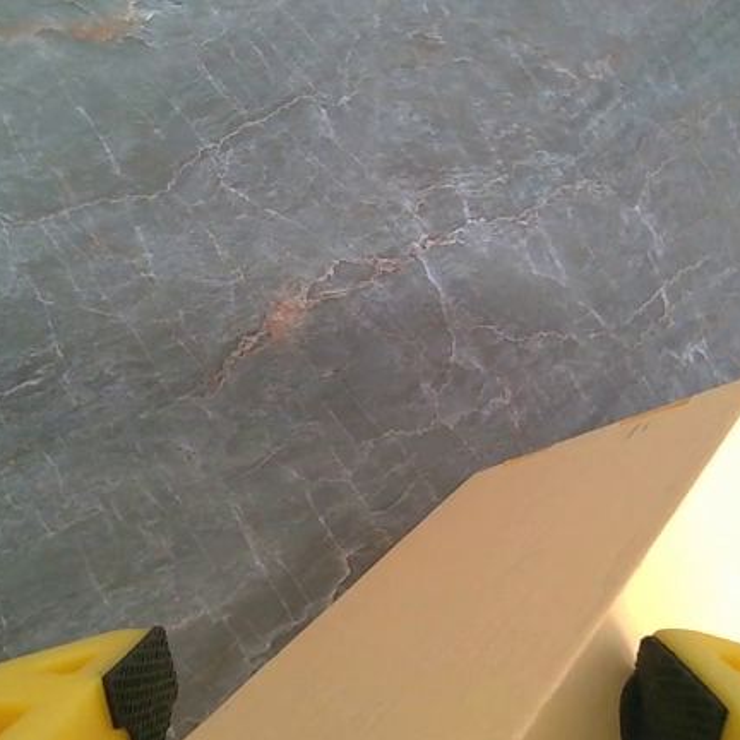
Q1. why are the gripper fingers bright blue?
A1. they're actually yellow, with black tips.

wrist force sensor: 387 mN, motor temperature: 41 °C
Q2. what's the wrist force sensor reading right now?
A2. 387 mN

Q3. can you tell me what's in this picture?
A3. a gripper's two fingers with dark textured tips are in front of a tan, flat-sided object, with a veined stone-like surface behind it.

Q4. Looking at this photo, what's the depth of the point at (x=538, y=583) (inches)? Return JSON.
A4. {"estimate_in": 4.5}

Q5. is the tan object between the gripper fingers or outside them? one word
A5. between

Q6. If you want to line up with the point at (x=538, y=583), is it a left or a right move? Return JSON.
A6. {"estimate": "right"}

